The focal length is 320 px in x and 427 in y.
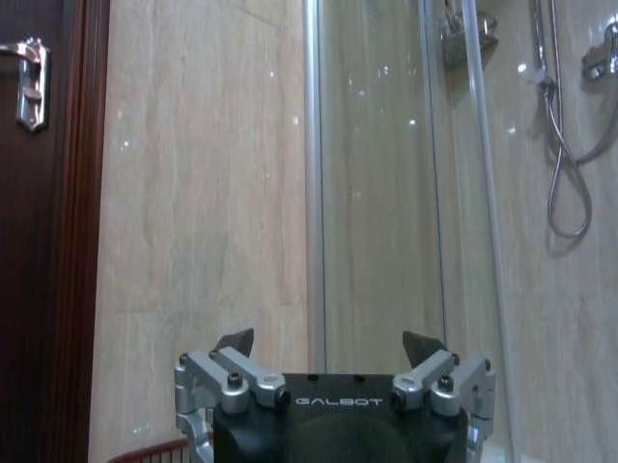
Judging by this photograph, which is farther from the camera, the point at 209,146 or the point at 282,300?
the point at 282,300

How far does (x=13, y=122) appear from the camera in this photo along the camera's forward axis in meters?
0.609

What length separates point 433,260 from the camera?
23.99 inches

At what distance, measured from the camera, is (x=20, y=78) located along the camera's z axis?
61.9 centimetres

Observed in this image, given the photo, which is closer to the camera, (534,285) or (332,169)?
(332,169)

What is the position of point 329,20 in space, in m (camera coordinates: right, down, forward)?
(0.043, -0.457, 0.920)

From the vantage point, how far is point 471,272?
0.569 metres

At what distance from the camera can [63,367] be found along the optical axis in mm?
530

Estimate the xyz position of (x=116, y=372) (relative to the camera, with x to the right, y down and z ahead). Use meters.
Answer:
(-0.373, 0.202, 0.584)

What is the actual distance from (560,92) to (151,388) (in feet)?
4.859

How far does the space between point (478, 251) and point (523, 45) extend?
1.067 metres

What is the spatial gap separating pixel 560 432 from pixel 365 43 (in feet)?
3.815

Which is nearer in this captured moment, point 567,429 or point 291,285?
point 291,285

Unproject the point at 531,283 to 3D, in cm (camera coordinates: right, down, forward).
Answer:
(81.1, 15.2, 117.4)

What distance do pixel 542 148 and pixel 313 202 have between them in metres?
0.936

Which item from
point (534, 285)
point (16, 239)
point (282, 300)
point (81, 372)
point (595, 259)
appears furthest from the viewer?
point (534, 285)

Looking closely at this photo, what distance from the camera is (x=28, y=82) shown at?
623 millimetres

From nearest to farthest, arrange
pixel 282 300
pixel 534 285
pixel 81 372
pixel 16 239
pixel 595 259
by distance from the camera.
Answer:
pixel 81 372 < pixel 16 239 < pixel 282 300 < pixel 595 259 < pixel 534 285

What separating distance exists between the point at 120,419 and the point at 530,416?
1.303 m

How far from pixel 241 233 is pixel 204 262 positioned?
105 millimetres

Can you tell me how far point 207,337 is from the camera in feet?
2.254

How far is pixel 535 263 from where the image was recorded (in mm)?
1172

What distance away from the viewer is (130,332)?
1.987 ft
